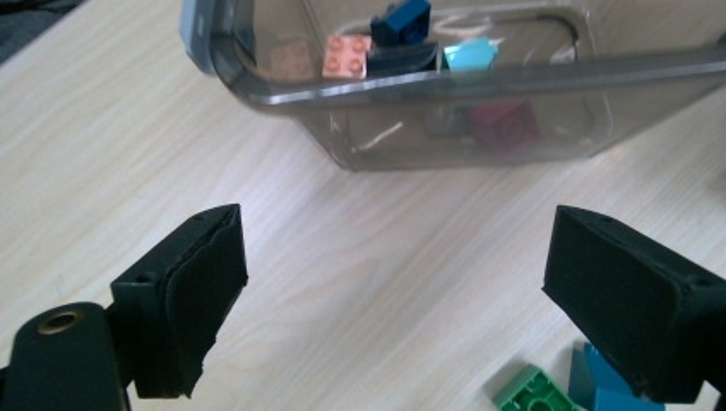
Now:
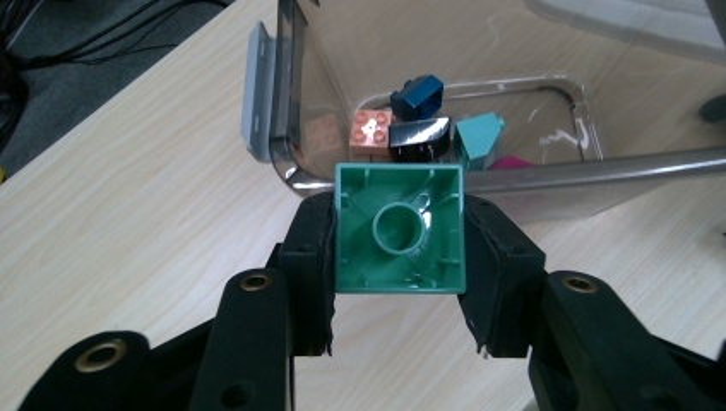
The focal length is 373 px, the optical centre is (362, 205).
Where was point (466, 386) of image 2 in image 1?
[444, 340]
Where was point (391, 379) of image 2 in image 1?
[362, 333]
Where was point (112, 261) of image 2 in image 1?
[56, 205]
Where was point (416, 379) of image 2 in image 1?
[390, 333]
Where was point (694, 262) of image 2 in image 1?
[699, 210]
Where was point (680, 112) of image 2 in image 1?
[696, 44]
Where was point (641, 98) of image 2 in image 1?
[653, 29]
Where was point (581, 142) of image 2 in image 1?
hidden
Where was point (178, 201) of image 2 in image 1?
[132, 140]
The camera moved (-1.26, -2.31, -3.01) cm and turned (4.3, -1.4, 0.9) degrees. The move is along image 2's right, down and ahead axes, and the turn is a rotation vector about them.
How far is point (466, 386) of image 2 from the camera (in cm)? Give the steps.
In image 1: (444, 340)
Lens distortion: small
Corrected for the turn = (444, 340) rotated by (-4.3, 1.4, -0.9) degrees = (459, 372)
Disparity in y = 372 − 386 = -14 px
Pixels from centre = 372 − 205 = 167 px
Depth = (focal length × move down − pixels from centre × move ahead) ÷ disparity = (373 × (-2.31) − 167 × (-3.01)) ÷ (-14) = (-861.63 − (-502.67)) ÷ (-14) = -358.96 ÷ (-14) = 25.6 cm
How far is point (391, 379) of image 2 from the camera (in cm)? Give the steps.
In image 1: (362, 333)
Lens distortion: small
Corrected for the turn = (362, 333) rotated by (-4.3, 1.4, -0.9) degrees = (374, 365)
Disparity in x = 374 − 391 = -17 px
Pixels from centre = 374 − 362 = 12 px
Depth = (focal length × move right − pixels from centre × move ahead) ÷ disparity = (373 × (-1.26) − 12 × (-3.01)) ÷ (-17) = (-469.98 − (-36.12)) ÷ (-17) = -433.86 ÷ (-17) = 25.5 cm
